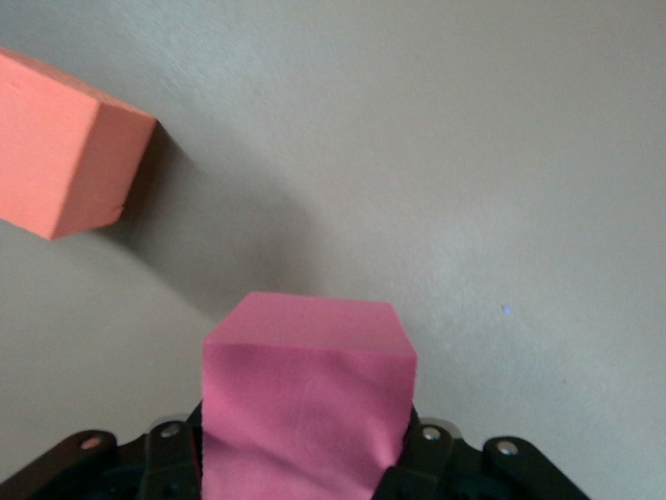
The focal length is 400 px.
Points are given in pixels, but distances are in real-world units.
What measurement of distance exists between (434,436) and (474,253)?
0.147m

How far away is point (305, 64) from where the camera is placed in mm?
214

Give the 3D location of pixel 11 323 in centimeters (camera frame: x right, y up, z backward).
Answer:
(-19.0, -4.0, -23.4)

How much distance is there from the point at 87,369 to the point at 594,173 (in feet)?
1.058

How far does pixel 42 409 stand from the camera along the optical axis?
245mm

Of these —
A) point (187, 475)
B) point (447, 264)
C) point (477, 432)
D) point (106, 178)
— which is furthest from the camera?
point (477, 432)

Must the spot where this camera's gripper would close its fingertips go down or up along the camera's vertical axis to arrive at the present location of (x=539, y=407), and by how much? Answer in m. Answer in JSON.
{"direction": "down", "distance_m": 0.038}

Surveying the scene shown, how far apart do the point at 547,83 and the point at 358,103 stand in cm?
10.6

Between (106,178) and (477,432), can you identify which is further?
(477,432)

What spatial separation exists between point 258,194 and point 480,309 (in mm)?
149

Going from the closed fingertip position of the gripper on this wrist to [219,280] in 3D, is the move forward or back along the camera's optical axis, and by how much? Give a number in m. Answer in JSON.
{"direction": "forward", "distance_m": 0.071}

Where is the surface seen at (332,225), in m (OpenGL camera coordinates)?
(-0.002, 0.017, -0.232)

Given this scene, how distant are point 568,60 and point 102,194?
0.255 metres

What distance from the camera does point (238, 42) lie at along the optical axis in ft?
0.690

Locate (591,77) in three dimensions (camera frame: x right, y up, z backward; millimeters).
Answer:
(142, 98, -222)

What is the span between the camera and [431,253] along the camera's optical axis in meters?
0.238

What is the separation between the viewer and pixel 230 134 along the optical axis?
21.9 centimetres

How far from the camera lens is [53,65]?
0.208 meters

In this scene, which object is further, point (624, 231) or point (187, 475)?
point (624, 231)

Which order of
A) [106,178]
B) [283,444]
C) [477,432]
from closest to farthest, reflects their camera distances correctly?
[283,444] → [106,178] → [477,432]

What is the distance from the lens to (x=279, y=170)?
22.4 cm

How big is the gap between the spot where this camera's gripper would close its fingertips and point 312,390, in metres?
0.059

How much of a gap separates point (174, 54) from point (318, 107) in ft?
0.263

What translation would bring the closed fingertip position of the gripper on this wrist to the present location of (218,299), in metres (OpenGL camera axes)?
(-0.059, 0.036, -0.073)

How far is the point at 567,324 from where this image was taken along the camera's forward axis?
25.1cm

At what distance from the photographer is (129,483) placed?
103mm

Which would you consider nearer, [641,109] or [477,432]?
[641,109]
